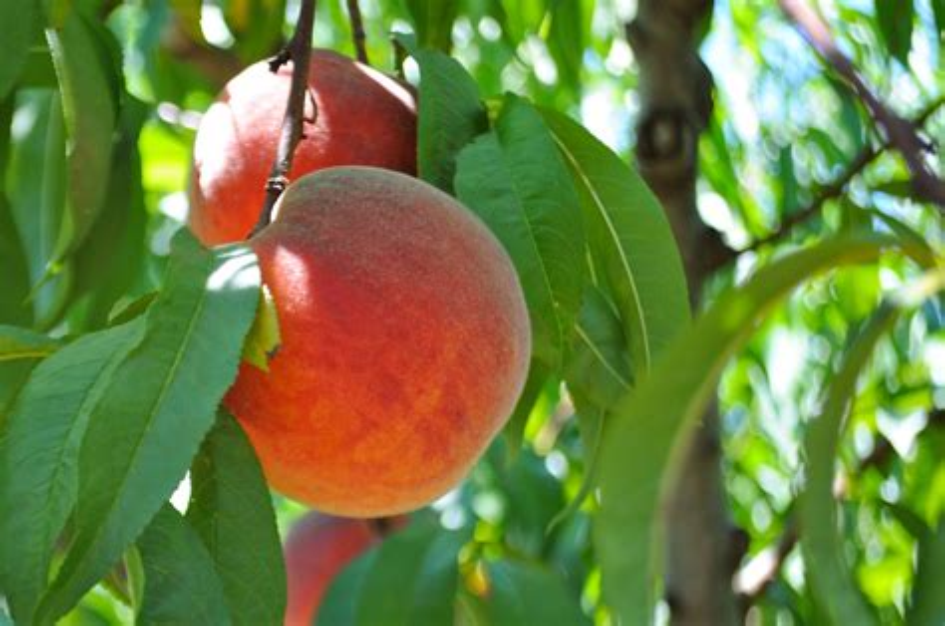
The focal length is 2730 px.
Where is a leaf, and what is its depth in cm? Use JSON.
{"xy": [531, 220], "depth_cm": 61.0}
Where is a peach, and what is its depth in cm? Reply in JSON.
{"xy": [381, 343], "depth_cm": 56.3}
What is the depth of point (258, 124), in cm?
65.8
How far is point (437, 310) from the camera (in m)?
0.572
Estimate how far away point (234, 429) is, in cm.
55.8
